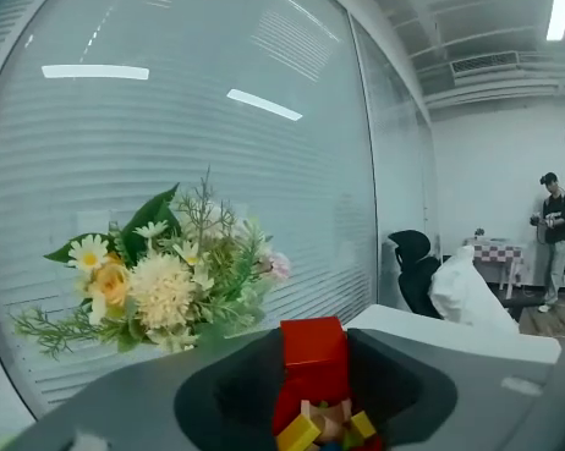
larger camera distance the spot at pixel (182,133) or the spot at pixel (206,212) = The spot at pixel (182,133)
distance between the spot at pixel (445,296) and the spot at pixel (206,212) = 0.792 metres
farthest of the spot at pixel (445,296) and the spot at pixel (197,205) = The spot at pixel (445,296)
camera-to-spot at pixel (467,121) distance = 1.680 metres
